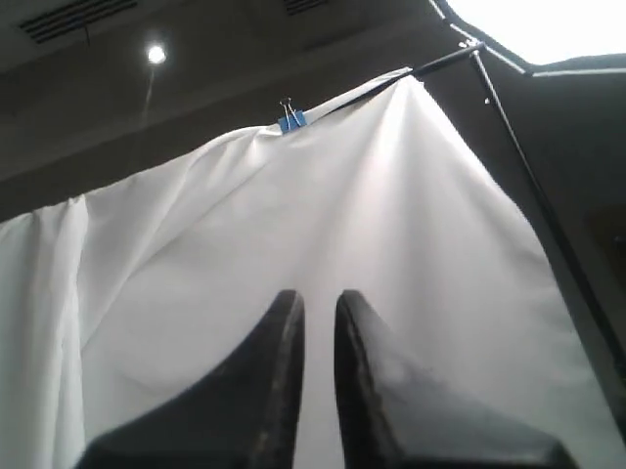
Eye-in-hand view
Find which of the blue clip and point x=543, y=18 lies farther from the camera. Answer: It's the blue clip.
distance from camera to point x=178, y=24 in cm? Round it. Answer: Looks like 369 centimeters.
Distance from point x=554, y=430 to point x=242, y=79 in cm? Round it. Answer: My estimate is 315 centimeters.
